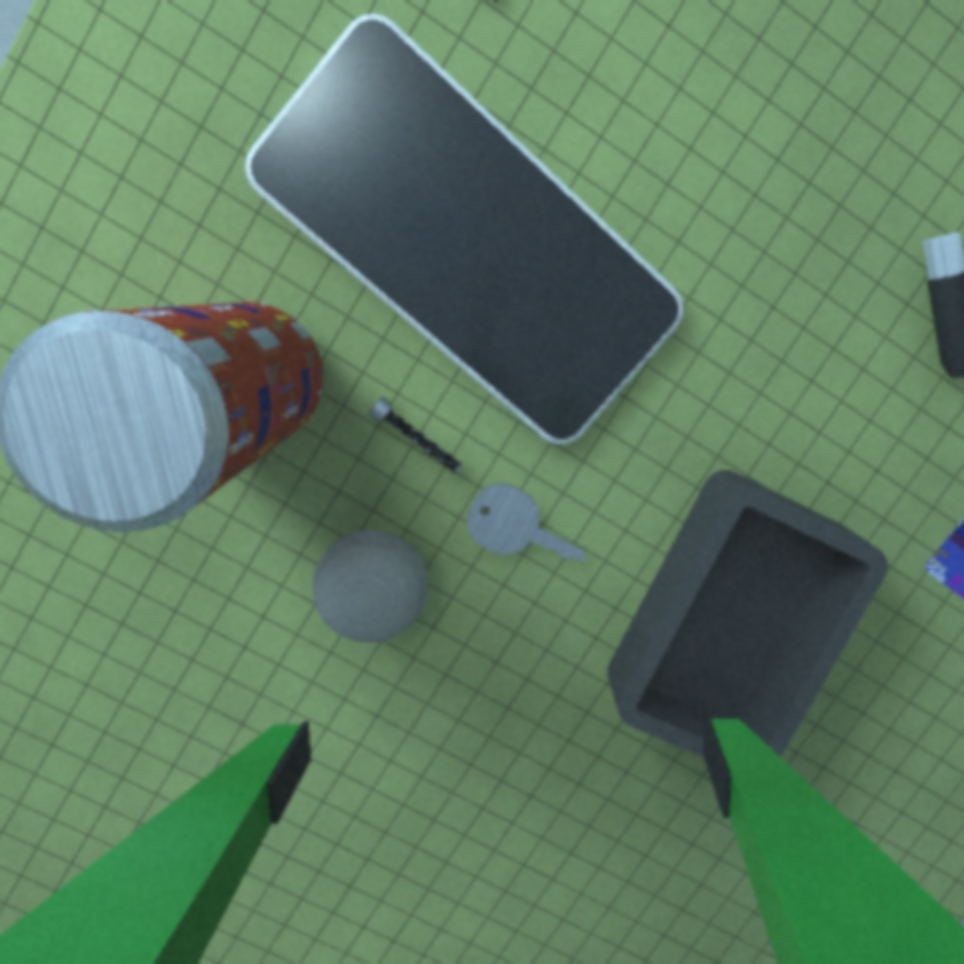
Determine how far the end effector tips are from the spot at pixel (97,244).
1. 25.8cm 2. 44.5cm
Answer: 1
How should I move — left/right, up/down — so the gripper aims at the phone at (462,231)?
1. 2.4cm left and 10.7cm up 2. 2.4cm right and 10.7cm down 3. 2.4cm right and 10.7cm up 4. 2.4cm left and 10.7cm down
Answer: 1
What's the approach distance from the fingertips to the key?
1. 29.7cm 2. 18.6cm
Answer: 2
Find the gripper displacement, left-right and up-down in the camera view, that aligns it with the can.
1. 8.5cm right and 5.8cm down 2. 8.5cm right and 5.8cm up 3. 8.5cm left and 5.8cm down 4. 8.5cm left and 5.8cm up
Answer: 4
